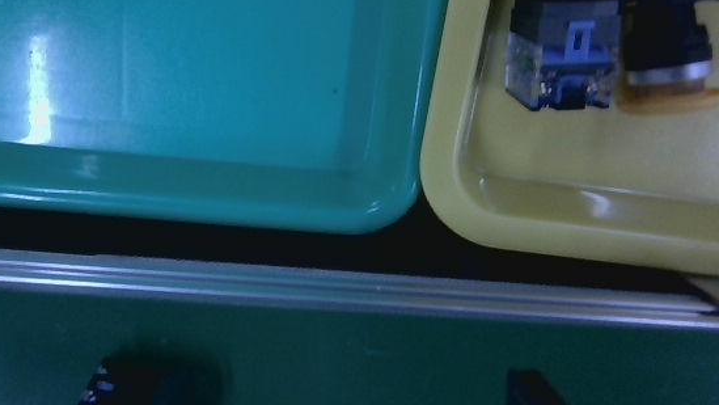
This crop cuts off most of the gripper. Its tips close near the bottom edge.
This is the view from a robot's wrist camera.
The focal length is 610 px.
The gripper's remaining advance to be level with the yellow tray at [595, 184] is 11.1 centimetres.
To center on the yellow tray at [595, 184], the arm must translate right.
